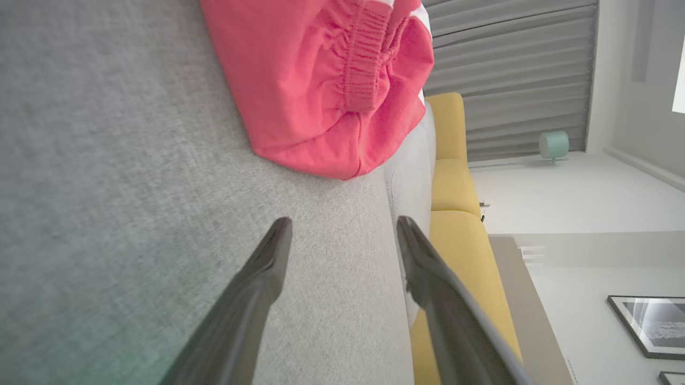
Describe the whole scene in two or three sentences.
Two dark gripper fingers point over a grey fabric surface, where a pinkish-red garment with a ribbed, gathered band is lying. Beyond it are yellow cushioned seating, a grey curtain and pale walls with a framed picture. The room appears tilted and stretched by the wide view of the camera.

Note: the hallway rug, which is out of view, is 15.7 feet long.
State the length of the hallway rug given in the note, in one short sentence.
The hallway rug is 15.7 feet long.

depth from camera for the garment at (321, 80)
(Unit: millimeters) Tell me briefly.
Around 138 mm.

What is the depth value of point (502, 241)? (Unit: millimeters) Tell me briefly.
Close to 1816 mm.

Tell me the depth offset from point (100, 193) to point (616, 133). (Unit: millimeters) Tell me briefly.
That's about 2734 mm.

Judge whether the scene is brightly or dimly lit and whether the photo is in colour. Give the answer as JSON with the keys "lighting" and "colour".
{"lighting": "bright", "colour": true}

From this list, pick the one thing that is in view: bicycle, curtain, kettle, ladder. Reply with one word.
Curtain

How far from the camera would you say point (369, 70) is? (Unit: millimeters) Tell me briefly.
Estimated at 137 mm.

